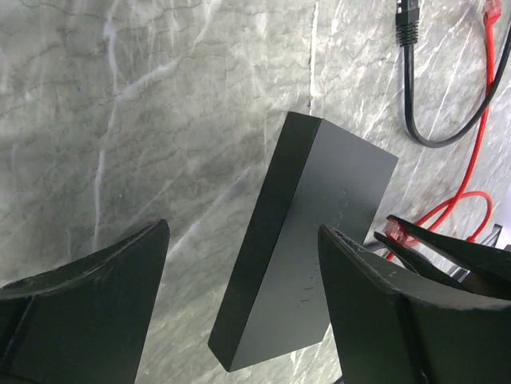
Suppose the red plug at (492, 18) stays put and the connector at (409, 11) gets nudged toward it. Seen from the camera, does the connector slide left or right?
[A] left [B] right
[B]
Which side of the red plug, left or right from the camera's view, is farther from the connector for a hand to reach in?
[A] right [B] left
[A]
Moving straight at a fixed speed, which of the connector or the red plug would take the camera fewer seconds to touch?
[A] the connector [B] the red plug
[A]
